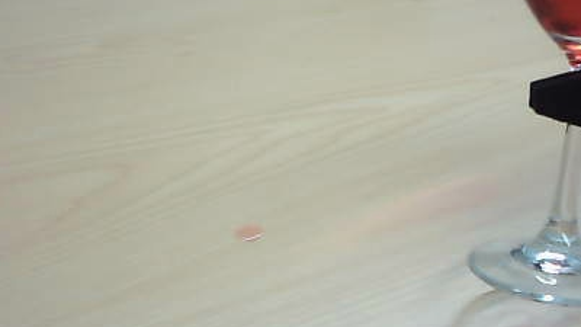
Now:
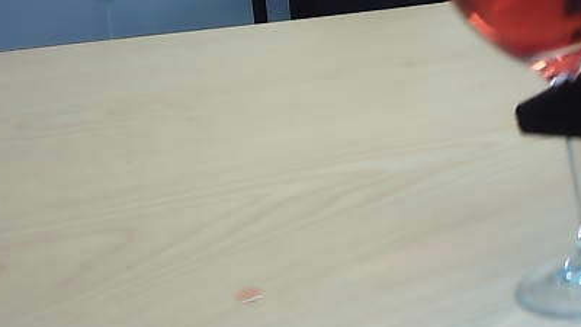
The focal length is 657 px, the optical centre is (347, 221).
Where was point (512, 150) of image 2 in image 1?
[517, 89]
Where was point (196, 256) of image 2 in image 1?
[194, 194]
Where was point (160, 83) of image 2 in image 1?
[156, 16]
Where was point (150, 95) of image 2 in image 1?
[145, 28]
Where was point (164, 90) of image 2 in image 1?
[161, 23]
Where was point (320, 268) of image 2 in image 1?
[322, 207]
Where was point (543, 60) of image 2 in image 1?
moved
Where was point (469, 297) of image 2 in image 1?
[475, 238]
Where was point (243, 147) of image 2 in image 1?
[242, 83]
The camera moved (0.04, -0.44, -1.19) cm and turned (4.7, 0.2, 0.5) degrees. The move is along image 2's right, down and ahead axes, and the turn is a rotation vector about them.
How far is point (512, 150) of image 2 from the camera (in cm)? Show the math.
Match in image 1: (517, 89)
Lens distortion: small
Corrected for the turn = (517, 89) rotated by (-4.7, -0.2, -0.5) degrees = (511, 143)
Shift in y = 143 - 150 = -7 px, too small to triangulate
Estimated depth: about 54.5 cm
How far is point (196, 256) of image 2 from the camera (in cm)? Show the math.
Match in image 1: (194, 194)
Lens distortion: small
Corrected for the turn = (194, 194) rotated by (-4.7, -0.2, -0.5) degrees = (192, 249)
Shift in y = 249 - 256 = -7 px, too small to triangulate
Estimated depth: about 39.2 cm
